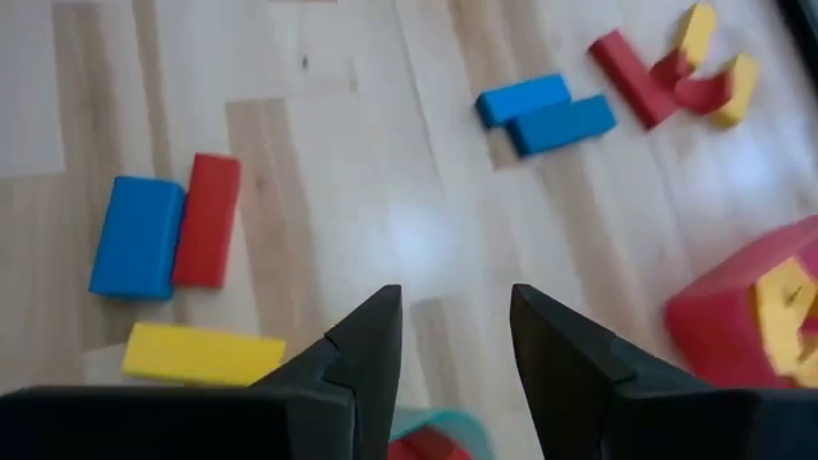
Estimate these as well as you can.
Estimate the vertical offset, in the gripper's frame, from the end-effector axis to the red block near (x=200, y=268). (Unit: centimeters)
Down 4.2 cm
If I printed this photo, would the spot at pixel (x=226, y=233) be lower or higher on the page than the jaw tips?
Higher
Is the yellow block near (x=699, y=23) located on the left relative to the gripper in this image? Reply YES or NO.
NO
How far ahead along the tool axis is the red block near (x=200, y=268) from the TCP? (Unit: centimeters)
Approx. 10.6 cm
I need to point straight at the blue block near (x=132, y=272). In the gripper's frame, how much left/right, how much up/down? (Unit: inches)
Left 5.9 in, down 1.3 in
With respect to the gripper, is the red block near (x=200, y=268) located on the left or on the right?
Left
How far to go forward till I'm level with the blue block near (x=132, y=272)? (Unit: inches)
Approx. 3.4 in
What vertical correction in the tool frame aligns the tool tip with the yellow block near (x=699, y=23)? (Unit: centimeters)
Up 10.3 cm
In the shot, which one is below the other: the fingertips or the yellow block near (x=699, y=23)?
The fingertips
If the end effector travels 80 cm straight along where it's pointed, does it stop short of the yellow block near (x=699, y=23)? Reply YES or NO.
NO
